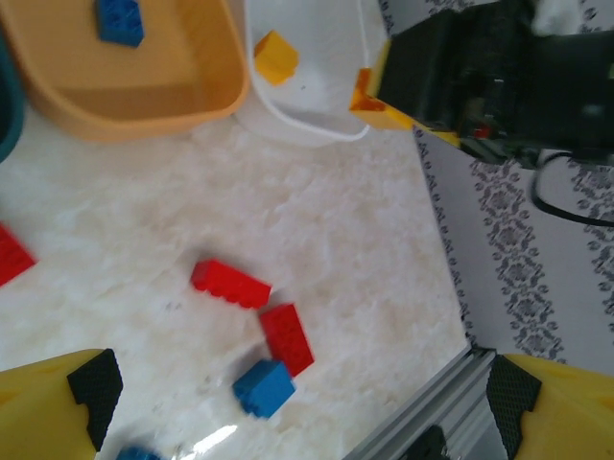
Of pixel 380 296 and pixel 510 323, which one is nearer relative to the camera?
pixel 380 296

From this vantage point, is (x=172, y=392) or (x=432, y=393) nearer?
(x=172, y=392)

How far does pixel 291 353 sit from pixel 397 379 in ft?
0.642

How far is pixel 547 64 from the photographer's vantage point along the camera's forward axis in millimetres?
180

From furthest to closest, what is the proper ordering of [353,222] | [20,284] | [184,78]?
[353,222] → [184,78] → [20,284]

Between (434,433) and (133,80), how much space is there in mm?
538

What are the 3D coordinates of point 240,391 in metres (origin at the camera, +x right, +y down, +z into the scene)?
(-0.052, 0.137, 0.325)

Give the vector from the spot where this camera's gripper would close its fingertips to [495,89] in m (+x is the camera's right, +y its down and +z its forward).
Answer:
(0.093, -0.103, 0.086)

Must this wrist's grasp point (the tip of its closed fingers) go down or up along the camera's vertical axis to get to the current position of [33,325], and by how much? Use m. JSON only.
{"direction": "down", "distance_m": 0.028}

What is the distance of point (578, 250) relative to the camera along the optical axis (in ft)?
1.754

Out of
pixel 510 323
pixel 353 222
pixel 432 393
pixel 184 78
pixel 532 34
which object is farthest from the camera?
pixel 510 323

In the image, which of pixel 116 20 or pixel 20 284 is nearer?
pixel 20 284

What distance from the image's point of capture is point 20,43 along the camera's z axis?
21.5 centimetres

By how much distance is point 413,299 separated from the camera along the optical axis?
528 mm

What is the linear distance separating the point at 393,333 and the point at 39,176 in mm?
415

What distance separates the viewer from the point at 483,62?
18.2 centimetres

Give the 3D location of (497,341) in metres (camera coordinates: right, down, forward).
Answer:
(0.340, 0.187, 0.647)

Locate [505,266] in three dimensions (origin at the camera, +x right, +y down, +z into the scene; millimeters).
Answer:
(335, 55, 614)

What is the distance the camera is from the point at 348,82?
0.447 m

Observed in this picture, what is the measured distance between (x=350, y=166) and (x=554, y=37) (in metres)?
0.309

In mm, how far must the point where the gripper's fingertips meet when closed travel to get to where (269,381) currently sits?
250

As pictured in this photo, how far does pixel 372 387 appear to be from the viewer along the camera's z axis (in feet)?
1.467

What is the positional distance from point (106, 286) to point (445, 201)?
0.565m

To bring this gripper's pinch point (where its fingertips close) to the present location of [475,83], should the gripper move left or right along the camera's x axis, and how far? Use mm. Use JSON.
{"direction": "right", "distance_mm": 89}

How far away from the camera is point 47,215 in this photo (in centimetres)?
26.6

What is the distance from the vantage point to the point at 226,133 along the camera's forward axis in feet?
1.228

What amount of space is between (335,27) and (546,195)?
0.386m
